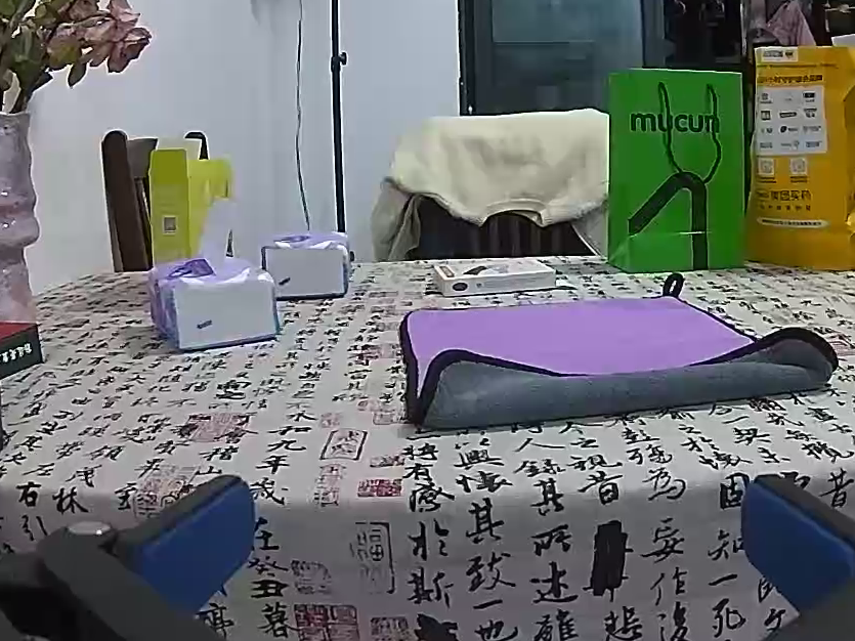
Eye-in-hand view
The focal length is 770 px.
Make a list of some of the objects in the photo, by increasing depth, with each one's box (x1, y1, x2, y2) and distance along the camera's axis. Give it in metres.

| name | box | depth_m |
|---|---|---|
| tissue pack | [147, 256, 281, 350] | 0.634 |
| yellow bag | [147, 141, 233, 263] | 0.804 |
| tissue pack | [261, 231, 350, 299] | 0.858 |
| green paper bag | [607, 69, 746, 272] | 0.990 |

